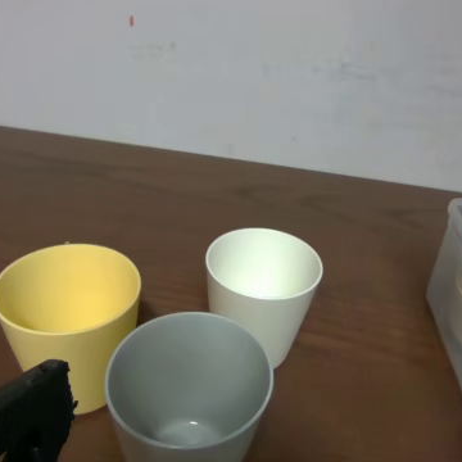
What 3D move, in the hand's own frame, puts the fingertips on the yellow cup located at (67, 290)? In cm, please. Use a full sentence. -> In the end effector's own frame, reaching the yellow cup located at (67, 290) takes a move of 12.7 centimetres left, 8.0 centimetres down and 15.4 centimetres forward.
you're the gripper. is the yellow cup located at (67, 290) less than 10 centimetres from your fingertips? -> Nope
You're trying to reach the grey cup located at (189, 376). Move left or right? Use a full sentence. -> Relative to my fingers, the grey cup located at (189, 376) is on my left.
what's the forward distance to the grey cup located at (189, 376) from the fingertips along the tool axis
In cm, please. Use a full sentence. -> The along-axis distance from the fingertips to the grey cup located at (189, 376) works out to 10.9 centimetres.
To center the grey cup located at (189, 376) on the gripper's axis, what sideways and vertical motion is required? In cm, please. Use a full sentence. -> The in-plane displacement from the gripper axis to the grey cup located at (189, 376) amounts to 4.3 centimetres left and 11.0 centimetres down.
